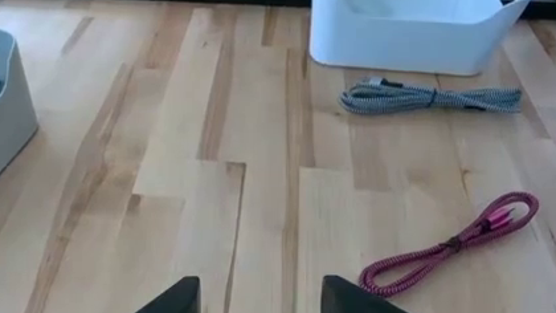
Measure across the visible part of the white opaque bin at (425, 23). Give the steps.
Physical size ≈ 18.5 cm
Edge pixels: (311, 25), (511, 25)
Size in pixels = 511 - 311 = 200 px
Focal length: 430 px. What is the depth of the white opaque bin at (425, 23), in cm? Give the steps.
Depth = focal length · physical size / size in pixels = 430 · 18.5 / 200 = 39.8 cm
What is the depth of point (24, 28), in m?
0.514
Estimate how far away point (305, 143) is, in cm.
38.0
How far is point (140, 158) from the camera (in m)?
0.371
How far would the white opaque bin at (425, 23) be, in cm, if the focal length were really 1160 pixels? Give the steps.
Depth = focal length · physical size / size in pixels = 1160 · 18.5 / 200 = 107.3 cm
